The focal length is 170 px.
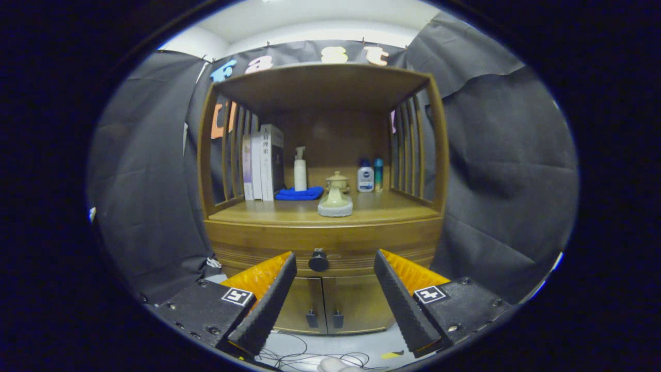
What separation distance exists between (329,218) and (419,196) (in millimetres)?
255

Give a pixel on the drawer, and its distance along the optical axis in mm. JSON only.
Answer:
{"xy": [319, 243], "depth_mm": 297}

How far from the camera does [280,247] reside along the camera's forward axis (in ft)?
0.970

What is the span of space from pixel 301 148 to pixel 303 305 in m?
0.576

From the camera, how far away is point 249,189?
0.471 meters

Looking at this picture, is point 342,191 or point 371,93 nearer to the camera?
point 371,93

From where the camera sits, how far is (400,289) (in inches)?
3.03

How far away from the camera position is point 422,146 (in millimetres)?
368

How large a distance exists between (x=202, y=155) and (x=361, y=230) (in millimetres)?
384

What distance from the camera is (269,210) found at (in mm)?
378

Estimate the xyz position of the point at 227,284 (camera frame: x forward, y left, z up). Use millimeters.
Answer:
(72, 71, -72)

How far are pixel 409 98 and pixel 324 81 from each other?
0.260 metres

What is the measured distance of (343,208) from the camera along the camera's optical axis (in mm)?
324

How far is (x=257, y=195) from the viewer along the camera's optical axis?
1.557ft

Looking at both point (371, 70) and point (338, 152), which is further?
point (338, 152)

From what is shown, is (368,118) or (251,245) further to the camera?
(368,118)

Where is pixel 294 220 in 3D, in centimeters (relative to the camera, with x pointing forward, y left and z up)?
(31.2, 7.9, -7.1)

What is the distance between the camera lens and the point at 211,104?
0.263 metres
